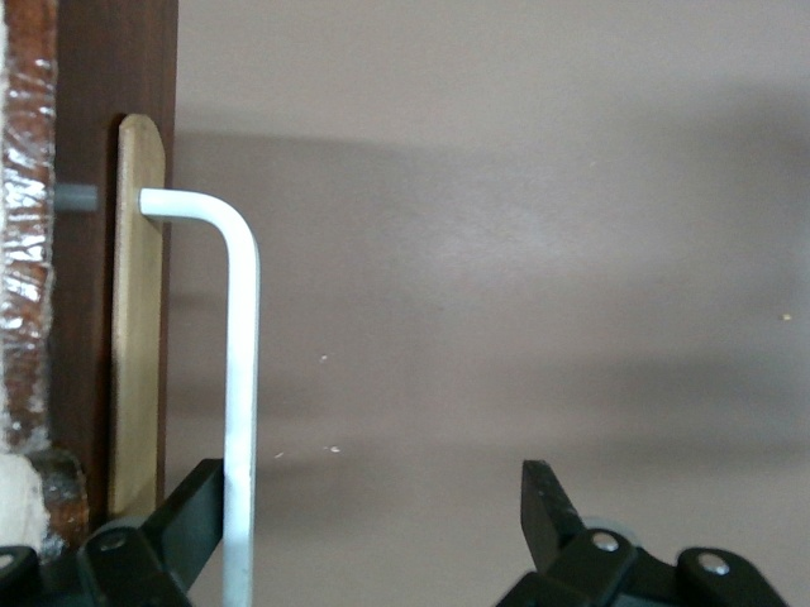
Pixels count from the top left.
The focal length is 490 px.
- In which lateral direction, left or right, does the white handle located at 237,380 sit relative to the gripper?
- left
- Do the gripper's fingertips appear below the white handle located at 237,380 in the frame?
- yes
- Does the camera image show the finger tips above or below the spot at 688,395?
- below
